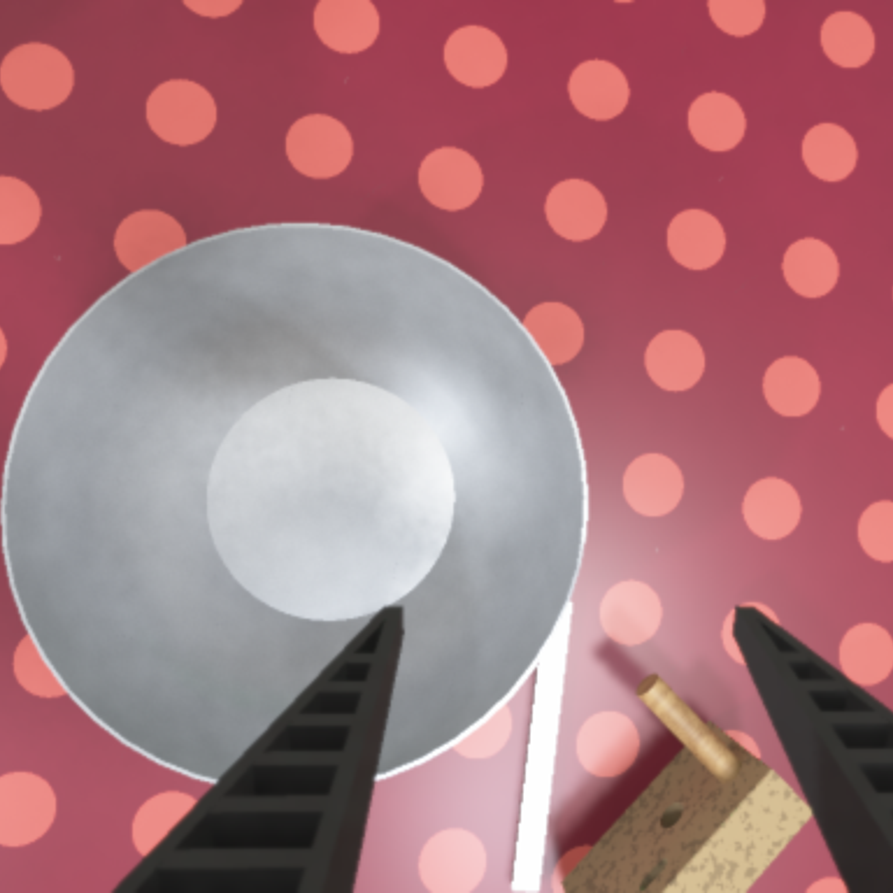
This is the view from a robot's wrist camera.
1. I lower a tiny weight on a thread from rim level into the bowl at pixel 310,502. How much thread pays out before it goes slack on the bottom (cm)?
~7.0 cm
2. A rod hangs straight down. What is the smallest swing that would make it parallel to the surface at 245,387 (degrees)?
~51°
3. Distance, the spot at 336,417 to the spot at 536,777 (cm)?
~16.9 cm
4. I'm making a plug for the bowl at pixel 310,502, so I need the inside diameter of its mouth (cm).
~17.6 cm
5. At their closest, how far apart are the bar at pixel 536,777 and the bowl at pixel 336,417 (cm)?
~3.1 cm
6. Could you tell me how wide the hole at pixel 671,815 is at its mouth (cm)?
~1.2 cm
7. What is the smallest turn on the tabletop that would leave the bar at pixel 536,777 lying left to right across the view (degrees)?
~83°
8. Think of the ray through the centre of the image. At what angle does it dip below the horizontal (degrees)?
~86°
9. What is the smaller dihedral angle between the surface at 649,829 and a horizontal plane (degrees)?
~90°
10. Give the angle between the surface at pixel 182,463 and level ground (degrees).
~40°
